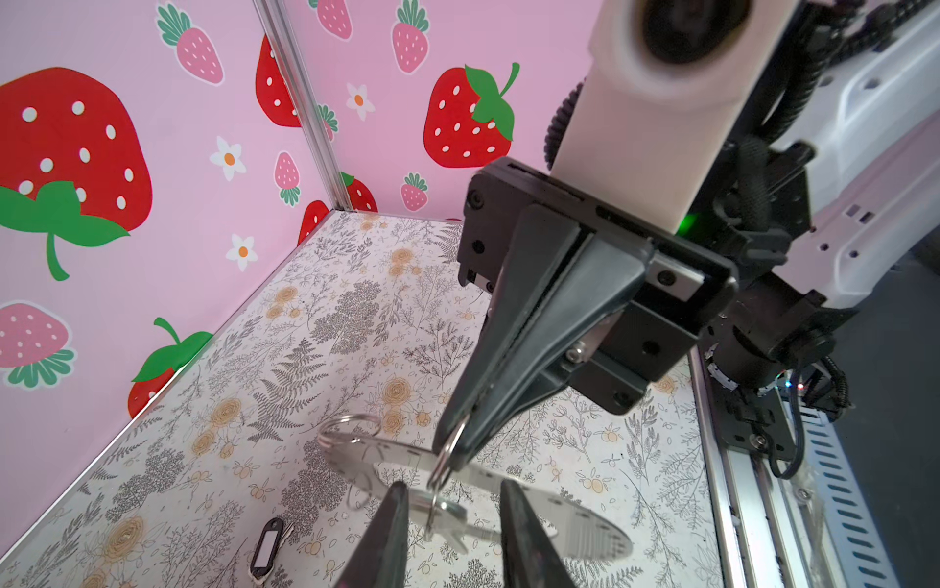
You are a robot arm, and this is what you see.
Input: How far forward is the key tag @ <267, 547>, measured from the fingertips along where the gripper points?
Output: About 143 millimeters along the axis.
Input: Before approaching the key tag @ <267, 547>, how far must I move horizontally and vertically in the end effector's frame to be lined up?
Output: It's 194 millimeters left and 273 millimeters down.
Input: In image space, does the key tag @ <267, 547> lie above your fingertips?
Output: No.
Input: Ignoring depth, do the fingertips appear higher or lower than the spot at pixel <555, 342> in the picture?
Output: In the picture, the fingertips appear lower than the spot at pixel <555, 342>.
